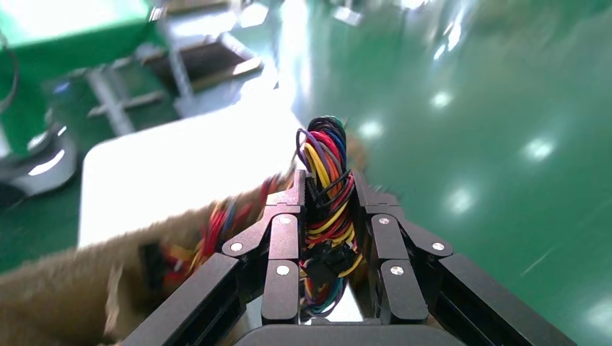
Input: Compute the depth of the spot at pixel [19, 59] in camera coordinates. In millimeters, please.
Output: About 1029 mm
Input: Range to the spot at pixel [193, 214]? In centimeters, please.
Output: About 34.3 cm
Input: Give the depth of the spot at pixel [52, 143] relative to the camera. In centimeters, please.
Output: About 161.4 cm
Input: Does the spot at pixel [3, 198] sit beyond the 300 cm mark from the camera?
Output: No
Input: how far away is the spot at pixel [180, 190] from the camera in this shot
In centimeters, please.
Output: About 76.5 cm
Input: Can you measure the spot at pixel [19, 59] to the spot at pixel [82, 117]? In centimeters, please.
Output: About 134.9 cm
